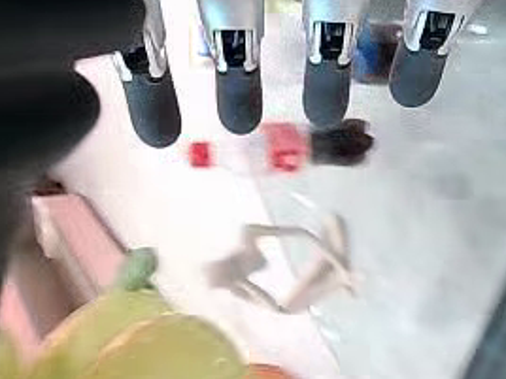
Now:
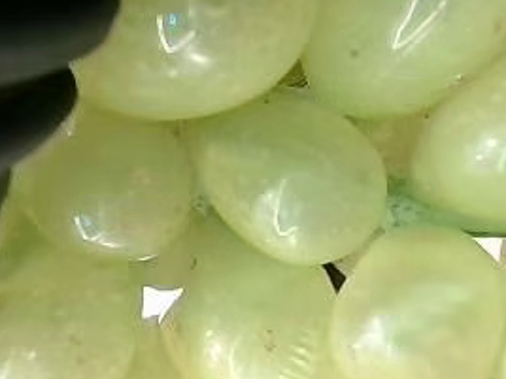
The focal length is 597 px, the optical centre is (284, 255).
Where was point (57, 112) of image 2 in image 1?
on the gripper
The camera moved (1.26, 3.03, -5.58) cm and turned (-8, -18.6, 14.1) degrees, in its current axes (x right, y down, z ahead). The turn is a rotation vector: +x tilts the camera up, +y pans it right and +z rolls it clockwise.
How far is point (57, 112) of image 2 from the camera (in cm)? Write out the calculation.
In image 1: it moves with the camera, so can't triangulate
Depth ≈ 6.5 cm
